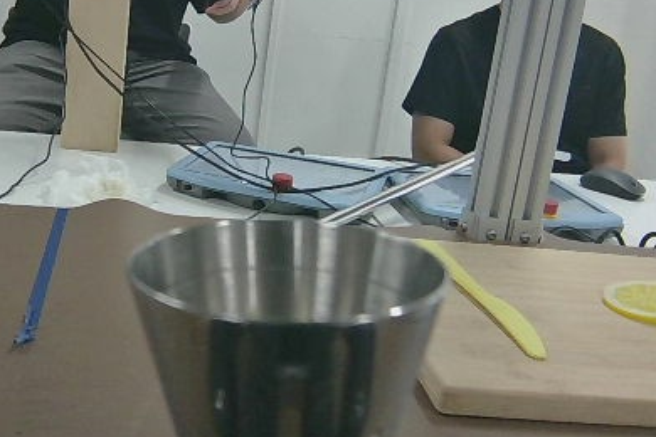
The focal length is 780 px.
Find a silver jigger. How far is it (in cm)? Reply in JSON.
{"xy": [286, 328], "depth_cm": 10.9}
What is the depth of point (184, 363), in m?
0.118
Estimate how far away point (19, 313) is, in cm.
49.2
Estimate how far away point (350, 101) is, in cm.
270.4
